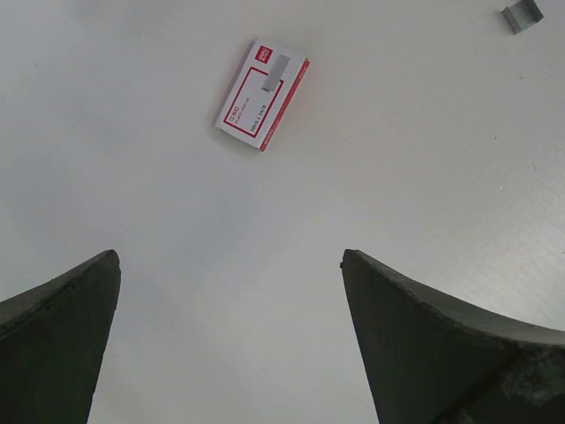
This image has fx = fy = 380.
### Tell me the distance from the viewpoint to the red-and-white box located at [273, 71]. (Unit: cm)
26.0 cm or so.

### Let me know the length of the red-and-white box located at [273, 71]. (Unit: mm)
Roughly 68 mm at its longest.

